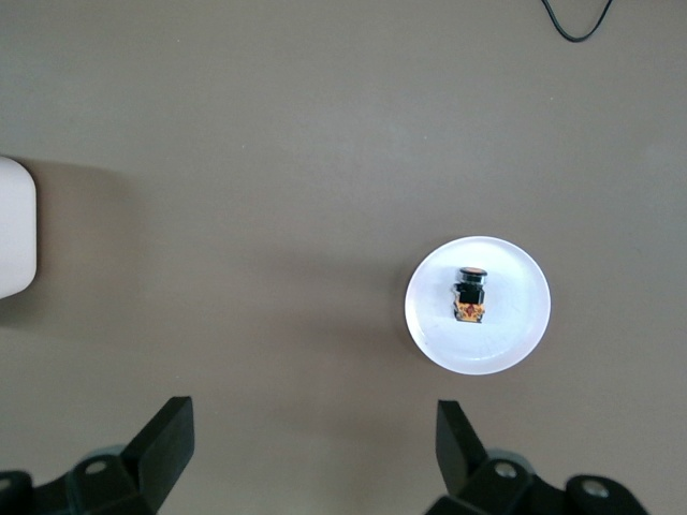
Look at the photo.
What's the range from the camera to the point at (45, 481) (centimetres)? around 67.3 centimetres
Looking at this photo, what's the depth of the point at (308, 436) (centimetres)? around 61.4 centimetres
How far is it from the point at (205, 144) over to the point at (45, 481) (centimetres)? around 60.9 centimetres
